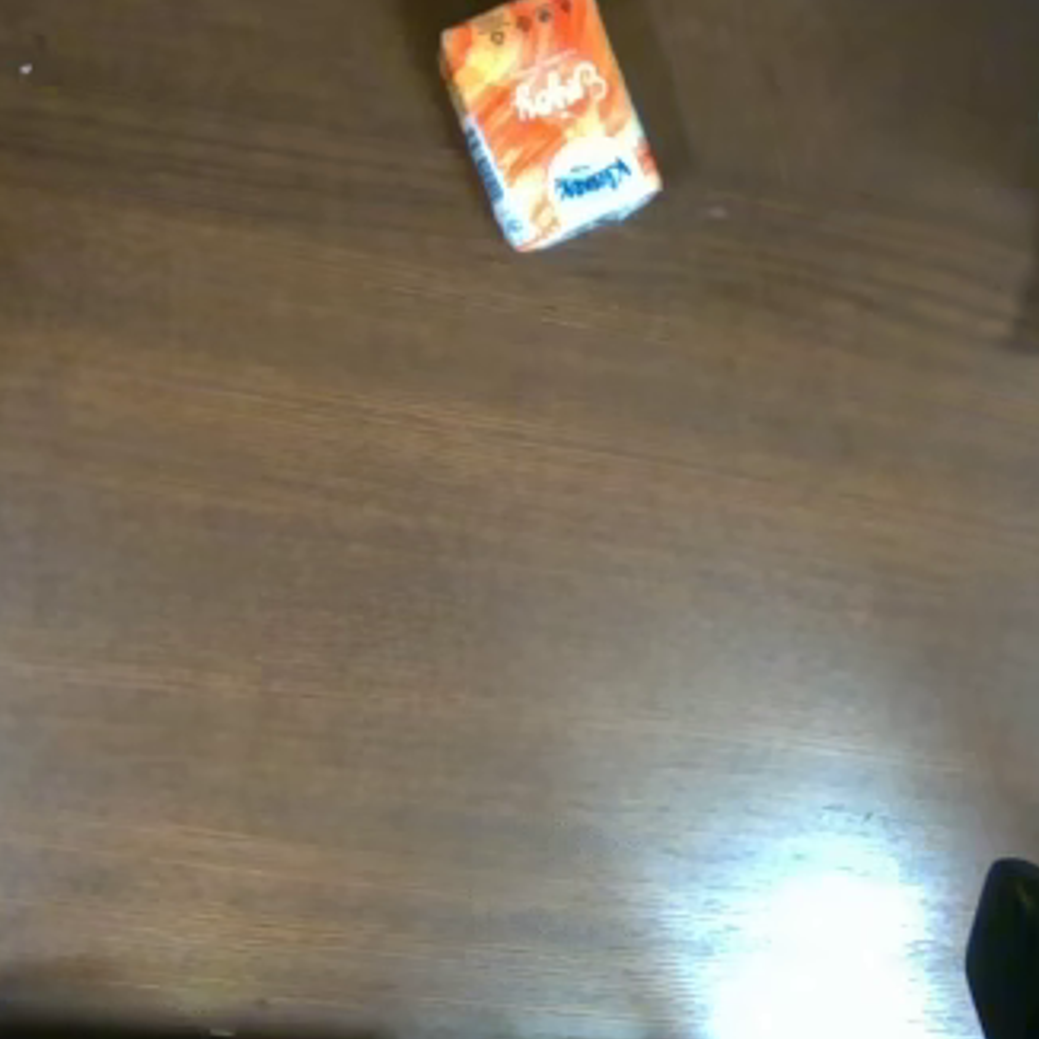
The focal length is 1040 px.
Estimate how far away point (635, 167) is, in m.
0.35
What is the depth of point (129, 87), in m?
0.35
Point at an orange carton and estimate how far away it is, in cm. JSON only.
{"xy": [533, 74], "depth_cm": 34.0}
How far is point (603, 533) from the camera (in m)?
0.39
